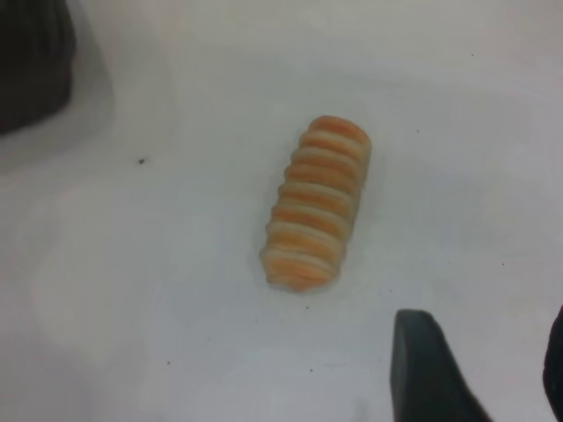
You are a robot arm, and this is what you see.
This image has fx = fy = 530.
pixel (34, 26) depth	41.7 centimeters
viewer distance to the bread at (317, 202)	39.8 centimeters
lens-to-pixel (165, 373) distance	39.3 centimeters
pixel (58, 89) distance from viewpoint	45.7 centimeters
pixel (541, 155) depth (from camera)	45.2 centimeters
